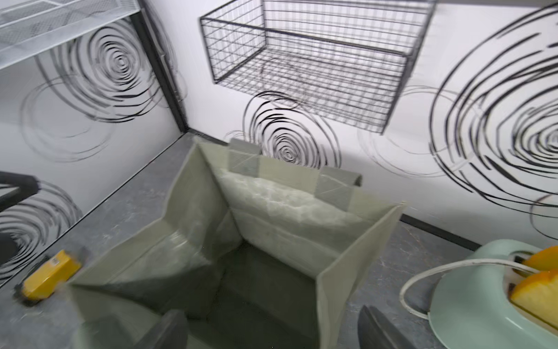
In camera coordinates, point (471, 23) has a depth of 32.7 cm.
Measured in 3D, the distance from point (57, 140) to point (414, 150) is 82.6 cm.
From the camera's viewpoint, the farther of point (414, 150) and point (469, 284) is point (414, 150).
Out of point (57, 140) and point (182, 175), closest to the camera is point (182, 175).
Point (274, 343) lies at roughly 39.8 cm from the camera.
Seen from the camera, point (467, 163) lies at a depth of 43.9 cm.
